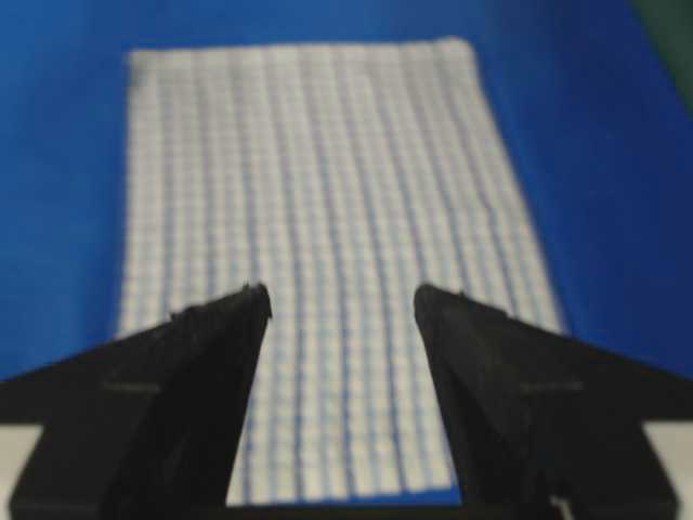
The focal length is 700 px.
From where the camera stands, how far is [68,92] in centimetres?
52.3

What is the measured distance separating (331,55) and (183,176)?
0.552 feet

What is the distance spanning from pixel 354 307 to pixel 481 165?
0.15m

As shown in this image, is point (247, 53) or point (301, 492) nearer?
point (301, 492)

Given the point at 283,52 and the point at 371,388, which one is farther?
the point at 283,52

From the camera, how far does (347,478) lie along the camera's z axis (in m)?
0.37

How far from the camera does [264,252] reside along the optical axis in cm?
45.2

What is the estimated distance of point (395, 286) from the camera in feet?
1.46

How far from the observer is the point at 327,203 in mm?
478

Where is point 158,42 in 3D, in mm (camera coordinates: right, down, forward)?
(-146, -181, 560)

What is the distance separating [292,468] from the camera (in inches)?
14.73

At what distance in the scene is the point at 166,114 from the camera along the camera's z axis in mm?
516

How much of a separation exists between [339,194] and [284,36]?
0.17m

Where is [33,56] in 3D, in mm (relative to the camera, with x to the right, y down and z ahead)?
(-239, -165, 543)

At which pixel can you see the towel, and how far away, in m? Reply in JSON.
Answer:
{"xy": [325, 216], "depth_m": 0.472}

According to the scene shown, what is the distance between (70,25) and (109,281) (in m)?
0.26

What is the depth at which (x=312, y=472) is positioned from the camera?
37.4 cm
